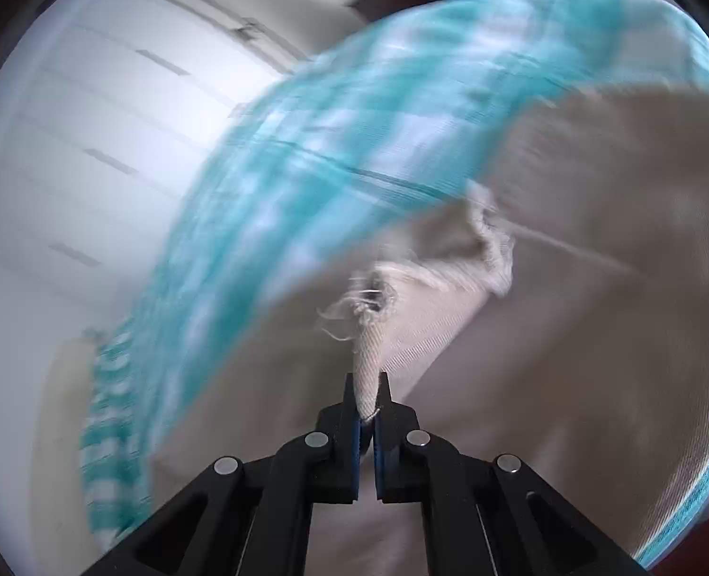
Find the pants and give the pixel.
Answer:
(571, 313)

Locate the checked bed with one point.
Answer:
(312, 137)

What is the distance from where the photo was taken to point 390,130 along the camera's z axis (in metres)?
0.230

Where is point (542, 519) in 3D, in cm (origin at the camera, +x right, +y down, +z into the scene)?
(4.5, 5.4, 4.2)

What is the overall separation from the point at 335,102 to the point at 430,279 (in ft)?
1.083

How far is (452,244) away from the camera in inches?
5.39

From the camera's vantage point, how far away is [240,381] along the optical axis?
0.190m

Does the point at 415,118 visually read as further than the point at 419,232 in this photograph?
Yes

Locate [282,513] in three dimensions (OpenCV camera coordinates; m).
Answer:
(-0.016, 0.047, 0.047)

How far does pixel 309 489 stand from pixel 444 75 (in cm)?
29.8

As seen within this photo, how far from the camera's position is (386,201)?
0.198 meters

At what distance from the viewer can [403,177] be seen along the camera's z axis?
19.5 cm

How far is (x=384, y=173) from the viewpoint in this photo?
213mm

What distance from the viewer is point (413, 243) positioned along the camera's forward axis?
155 millimetres

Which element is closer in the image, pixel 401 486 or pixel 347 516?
pixel 401 486

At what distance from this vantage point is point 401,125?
8.74 inches

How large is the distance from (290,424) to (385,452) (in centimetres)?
9.8

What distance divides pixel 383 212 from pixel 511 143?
0.320 feet

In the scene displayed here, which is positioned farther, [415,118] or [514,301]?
[415,118]
